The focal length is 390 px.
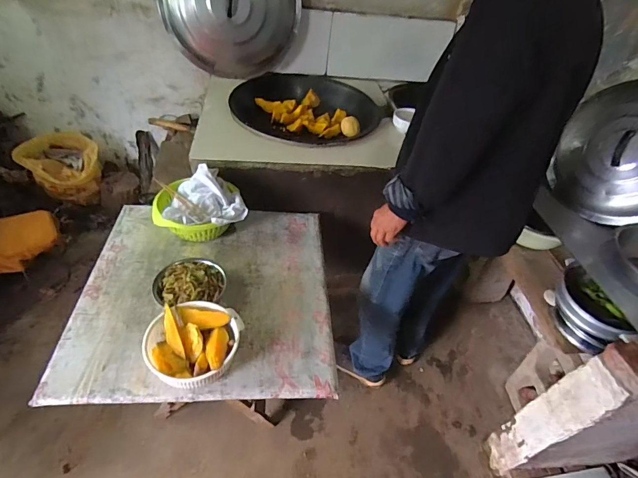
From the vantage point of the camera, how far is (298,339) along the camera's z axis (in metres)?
0.99

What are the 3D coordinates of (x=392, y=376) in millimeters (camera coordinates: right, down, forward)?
(283, 527, 1497)

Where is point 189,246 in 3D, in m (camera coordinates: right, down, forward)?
(-0.389, 0.022, 1.173)

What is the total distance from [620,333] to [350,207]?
0.85m

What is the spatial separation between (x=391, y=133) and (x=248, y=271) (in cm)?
79.1

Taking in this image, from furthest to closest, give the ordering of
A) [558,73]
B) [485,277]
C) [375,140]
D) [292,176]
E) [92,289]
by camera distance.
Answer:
[485,277], [375,140], [292,176], [92,289], [558,73]

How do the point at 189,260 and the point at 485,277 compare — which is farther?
the point at 485,277

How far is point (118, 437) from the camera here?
124.8 cm

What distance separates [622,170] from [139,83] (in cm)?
192.8

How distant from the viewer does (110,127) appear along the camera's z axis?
1917mm

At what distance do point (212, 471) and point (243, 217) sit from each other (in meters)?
0.80

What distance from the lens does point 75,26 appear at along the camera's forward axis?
1.61 meters

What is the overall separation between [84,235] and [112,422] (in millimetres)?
965

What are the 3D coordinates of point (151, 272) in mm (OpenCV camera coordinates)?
(-469, 95, 1092)

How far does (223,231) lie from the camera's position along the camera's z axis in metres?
1.22

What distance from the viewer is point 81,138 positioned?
72.65 inches

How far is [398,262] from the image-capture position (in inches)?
43.71

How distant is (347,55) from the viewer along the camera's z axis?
1.85 metres

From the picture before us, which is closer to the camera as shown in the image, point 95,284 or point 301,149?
point 95,284

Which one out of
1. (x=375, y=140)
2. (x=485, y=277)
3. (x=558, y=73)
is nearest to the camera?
(x=558, y=73)

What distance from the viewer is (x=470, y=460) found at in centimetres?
131.2

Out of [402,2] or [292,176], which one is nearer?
[292,176]

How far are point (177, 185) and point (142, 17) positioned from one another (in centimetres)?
96.3
